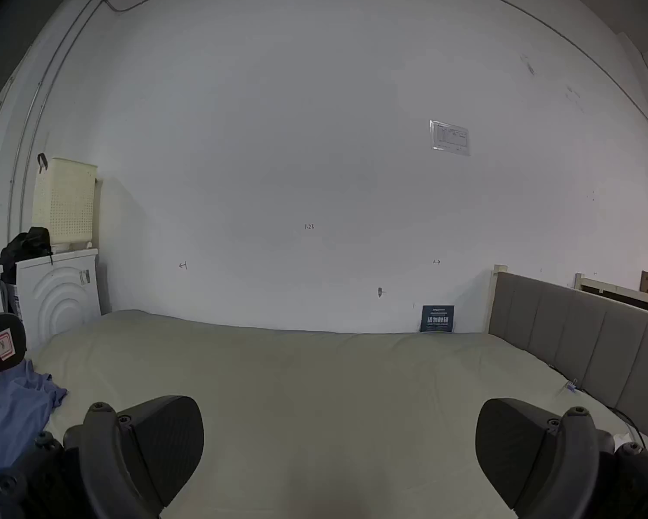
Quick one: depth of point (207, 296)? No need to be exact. 45 inches
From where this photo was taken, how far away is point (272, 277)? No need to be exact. 44 inches
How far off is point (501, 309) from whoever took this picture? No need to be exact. 37 inches
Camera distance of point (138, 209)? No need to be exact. 44 inches
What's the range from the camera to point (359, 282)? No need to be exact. 44 inches
